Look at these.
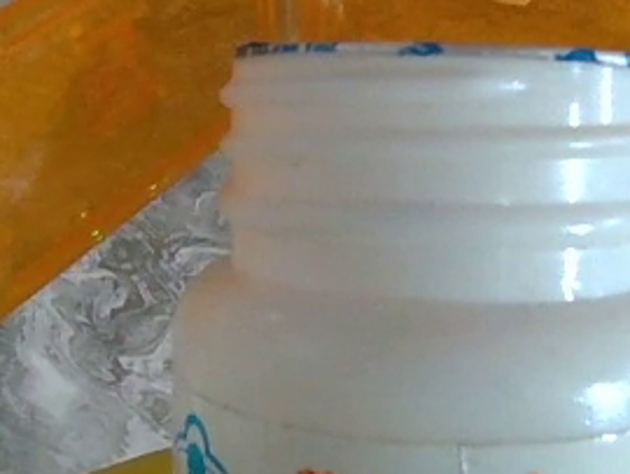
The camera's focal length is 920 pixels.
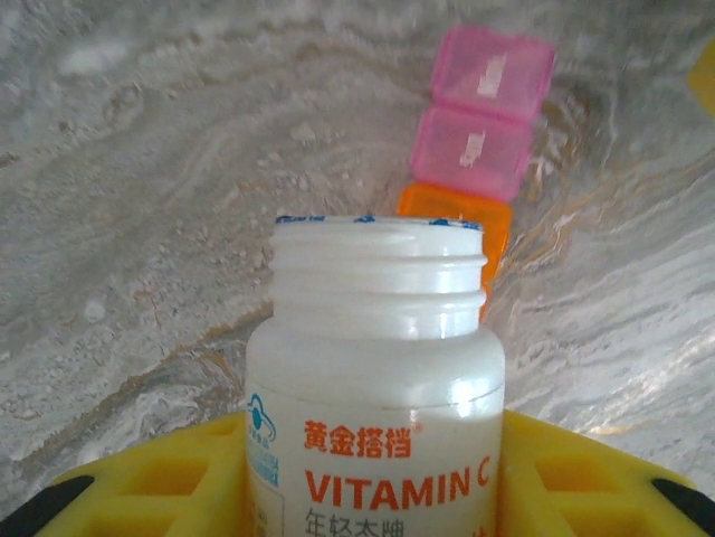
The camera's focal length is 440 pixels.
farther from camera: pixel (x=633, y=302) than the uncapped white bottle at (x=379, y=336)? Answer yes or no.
Yes
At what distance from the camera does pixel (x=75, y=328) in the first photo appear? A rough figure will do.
9in
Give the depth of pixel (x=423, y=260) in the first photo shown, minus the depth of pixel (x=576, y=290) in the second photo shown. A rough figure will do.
-4in
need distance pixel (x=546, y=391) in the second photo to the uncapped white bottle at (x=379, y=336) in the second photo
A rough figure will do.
6in
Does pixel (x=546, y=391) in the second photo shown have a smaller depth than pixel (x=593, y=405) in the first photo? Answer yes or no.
No
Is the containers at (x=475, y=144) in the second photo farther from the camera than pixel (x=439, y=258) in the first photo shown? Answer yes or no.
Yes
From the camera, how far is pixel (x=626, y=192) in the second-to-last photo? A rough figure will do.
3in
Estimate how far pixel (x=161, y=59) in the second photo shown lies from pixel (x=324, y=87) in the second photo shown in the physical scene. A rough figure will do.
3in
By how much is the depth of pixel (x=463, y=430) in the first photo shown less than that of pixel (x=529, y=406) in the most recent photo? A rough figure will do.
5in
